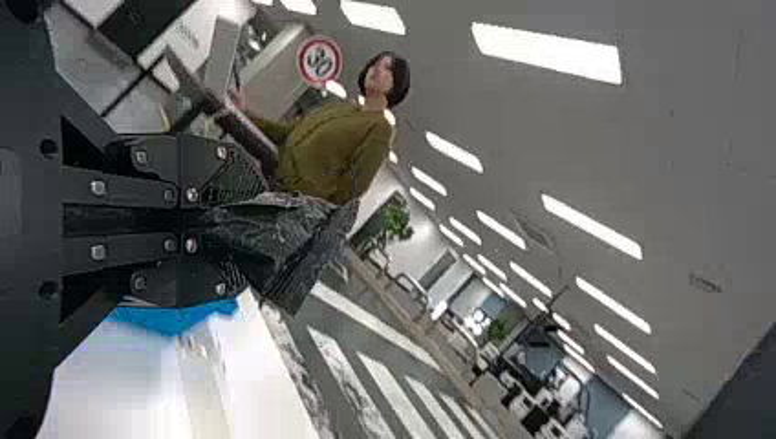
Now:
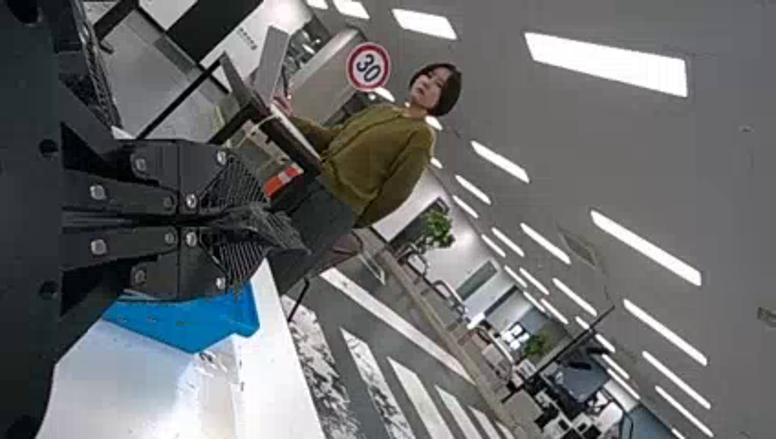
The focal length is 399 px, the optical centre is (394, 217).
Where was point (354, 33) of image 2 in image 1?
[301, 28]
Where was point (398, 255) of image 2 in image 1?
[359, 251]
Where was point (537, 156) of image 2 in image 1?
[490, 145]
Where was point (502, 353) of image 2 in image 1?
[467, 340]
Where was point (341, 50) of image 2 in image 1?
[289, 45]
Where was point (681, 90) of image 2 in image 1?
[616, 78]
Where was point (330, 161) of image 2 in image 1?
[288, 155]
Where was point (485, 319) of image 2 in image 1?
[448, 307]
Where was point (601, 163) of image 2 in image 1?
[548, 150]
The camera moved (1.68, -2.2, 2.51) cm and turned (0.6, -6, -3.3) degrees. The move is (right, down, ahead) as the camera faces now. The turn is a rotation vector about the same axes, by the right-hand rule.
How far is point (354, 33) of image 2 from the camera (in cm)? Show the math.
Same point in image 1: (301, 28)
Lens distortion: small
With the camera's turn undone = (301, 28) rotated by (-0.6, 6, 3.3) degrees = (355, 33)
Disparity in x = 355 - 354 = 1 px, too small to triangulate
Estimated depth ≈ 615.0 cm
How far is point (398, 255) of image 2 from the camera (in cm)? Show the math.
Same point in image 1: (359, 251)
Lens distortion: small
With the camera's turn undone = (359, 251) rotated by (-0.6, 6, 3.3) degrees = (399, 254)
Disparity in x = 399 - 398 = 1 px, too small to triangulate
Estimated depth ≈ 706.7 cm
